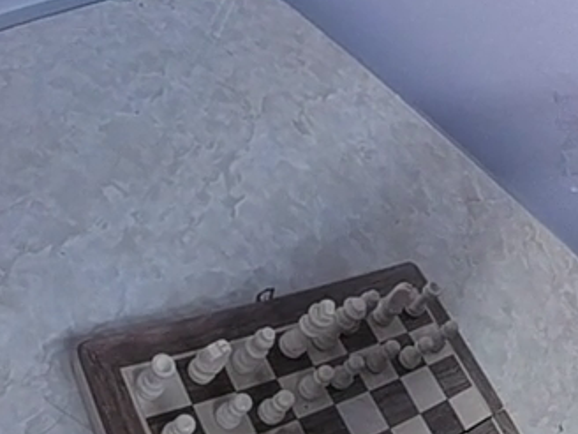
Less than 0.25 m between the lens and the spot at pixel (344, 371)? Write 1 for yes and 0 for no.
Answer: 0
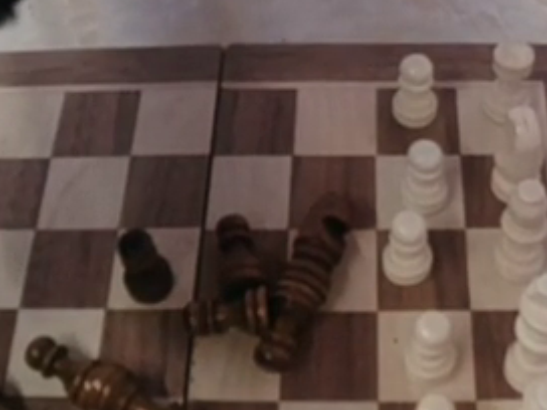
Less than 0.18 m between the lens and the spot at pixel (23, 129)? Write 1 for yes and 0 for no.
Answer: 0
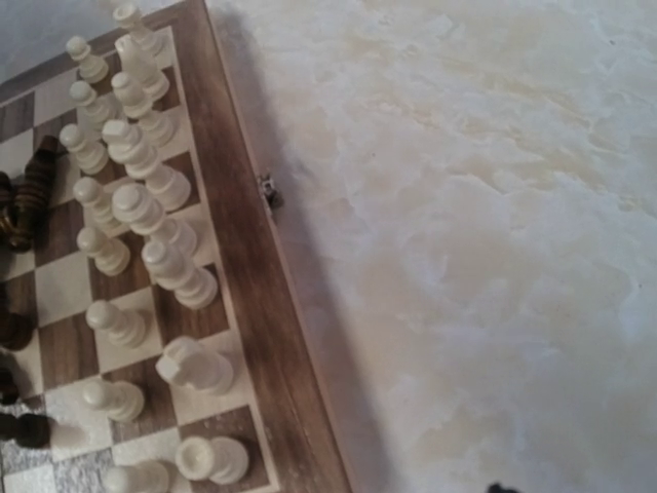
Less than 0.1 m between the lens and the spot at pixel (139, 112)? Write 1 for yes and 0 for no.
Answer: 0
